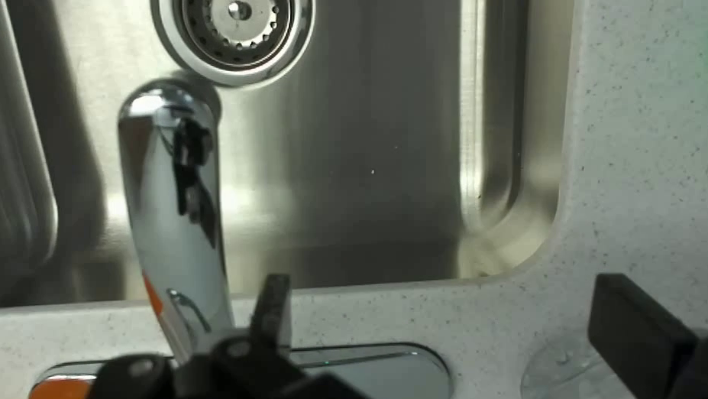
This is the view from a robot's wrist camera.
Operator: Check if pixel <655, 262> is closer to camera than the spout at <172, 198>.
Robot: No.
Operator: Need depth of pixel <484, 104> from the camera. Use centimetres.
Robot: Roughly 43.1 cm.
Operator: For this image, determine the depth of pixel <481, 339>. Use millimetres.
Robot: Roughly 343 mm.
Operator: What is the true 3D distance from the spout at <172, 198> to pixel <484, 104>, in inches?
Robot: Roughly 12.7 in.
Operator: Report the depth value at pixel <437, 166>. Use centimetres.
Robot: Roughly 46.1 cm.
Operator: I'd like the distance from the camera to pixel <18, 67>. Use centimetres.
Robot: Roughly 41.8 cm.
